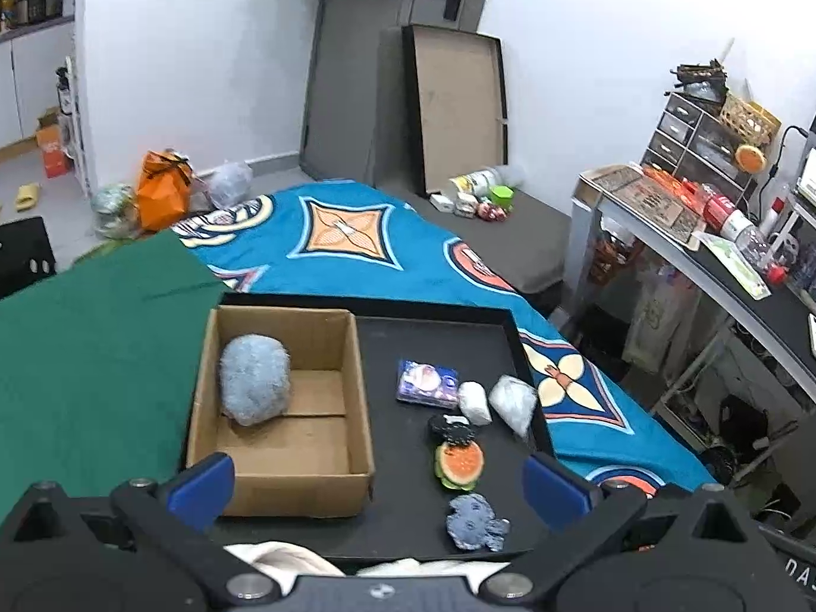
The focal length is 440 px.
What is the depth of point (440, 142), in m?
0.958
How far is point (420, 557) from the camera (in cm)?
38.4
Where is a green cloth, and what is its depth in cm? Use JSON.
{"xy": [40, 365], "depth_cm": 47.8}
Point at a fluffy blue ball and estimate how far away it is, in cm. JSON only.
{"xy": [256, 380], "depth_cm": 42.7}
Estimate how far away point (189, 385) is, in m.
0.509
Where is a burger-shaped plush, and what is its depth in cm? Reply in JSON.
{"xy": [460, 463], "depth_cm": 45.7}
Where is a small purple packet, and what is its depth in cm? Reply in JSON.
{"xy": [425, 381], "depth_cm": 53.5}
